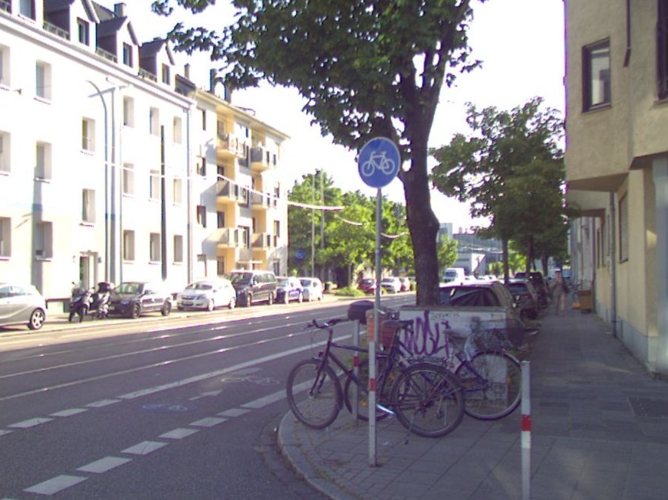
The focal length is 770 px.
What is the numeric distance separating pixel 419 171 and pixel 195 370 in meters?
4.64

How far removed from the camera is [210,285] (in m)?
35.4

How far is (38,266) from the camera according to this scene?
28.4 meters

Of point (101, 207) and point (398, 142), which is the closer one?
point (398, 142)

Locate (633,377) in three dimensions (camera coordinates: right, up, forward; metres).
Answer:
(3.58, -1.52, 9.98)

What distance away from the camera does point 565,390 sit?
8.92 m

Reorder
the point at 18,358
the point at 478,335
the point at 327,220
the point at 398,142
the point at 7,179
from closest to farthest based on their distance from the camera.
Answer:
1. the point at 478,335
2. the point at 398,142
3. the point at 18,358
4. the point at 7,179
5. the point at 327,220

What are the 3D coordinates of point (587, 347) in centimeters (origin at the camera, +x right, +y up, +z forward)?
(428, -163, 1397)

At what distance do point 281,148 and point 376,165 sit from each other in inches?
1902

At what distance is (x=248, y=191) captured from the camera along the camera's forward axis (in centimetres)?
5022

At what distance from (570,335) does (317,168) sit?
55.3 m

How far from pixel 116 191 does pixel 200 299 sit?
6187mm

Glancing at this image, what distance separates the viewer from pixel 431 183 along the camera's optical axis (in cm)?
978

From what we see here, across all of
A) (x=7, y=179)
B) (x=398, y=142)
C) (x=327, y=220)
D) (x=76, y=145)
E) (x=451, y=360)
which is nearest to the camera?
(x=451, y=360)

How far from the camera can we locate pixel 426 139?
32.0 feet

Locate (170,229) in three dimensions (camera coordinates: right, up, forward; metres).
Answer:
(-8.53, 1.06, 39.09)

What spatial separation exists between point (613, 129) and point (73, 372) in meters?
10.4

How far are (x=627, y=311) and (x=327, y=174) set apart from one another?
56.9 metres

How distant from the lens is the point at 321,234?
65150 millimetres

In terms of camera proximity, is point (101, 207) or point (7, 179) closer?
point (7, 179)

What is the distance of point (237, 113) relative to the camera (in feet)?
161

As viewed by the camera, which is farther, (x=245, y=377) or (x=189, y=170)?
(x=189, y=170)

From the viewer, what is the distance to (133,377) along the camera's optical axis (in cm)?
1065
